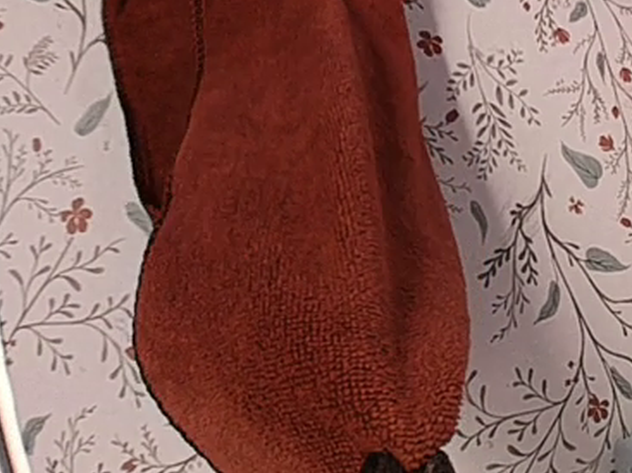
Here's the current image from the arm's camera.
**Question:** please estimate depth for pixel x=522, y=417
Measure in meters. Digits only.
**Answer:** 0.306

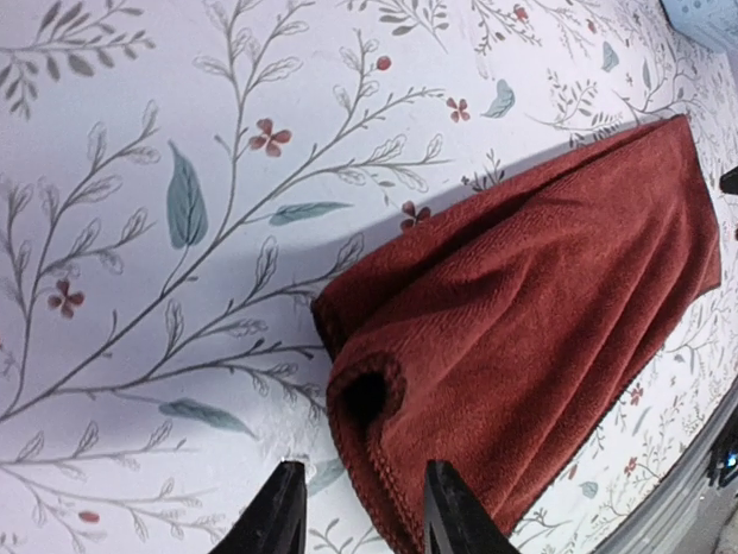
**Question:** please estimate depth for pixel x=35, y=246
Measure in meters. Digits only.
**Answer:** 0.099

